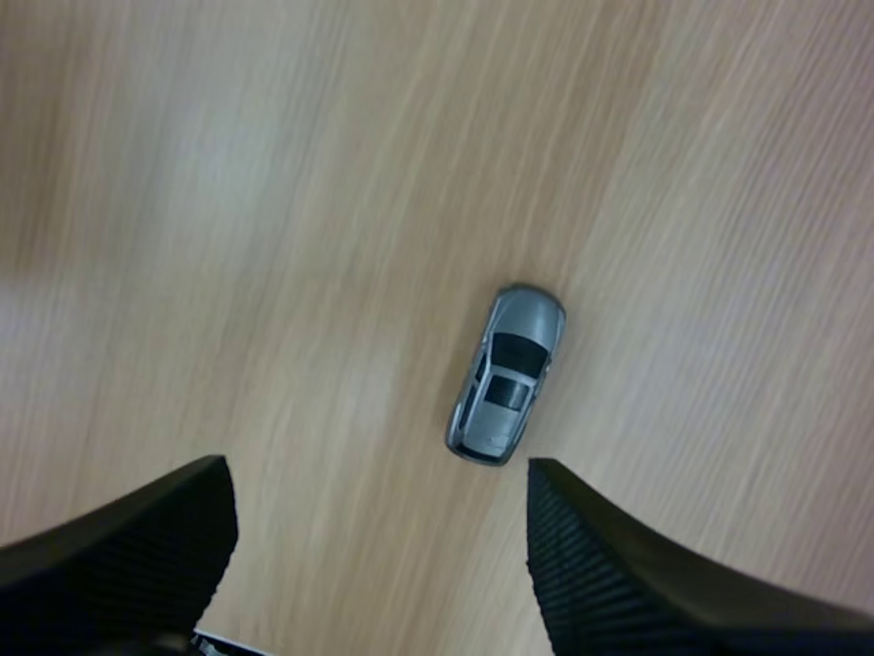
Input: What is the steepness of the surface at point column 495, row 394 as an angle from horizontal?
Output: ~1 degree
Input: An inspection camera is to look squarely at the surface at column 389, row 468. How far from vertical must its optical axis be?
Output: ~0 degrees
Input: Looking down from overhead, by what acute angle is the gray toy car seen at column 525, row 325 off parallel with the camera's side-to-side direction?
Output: ~70 degrees
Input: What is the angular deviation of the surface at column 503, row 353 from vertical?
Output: ~67 degrees
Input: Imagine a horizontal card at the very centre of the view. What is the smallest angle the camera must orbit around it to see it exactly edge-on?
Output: ~80 degrees
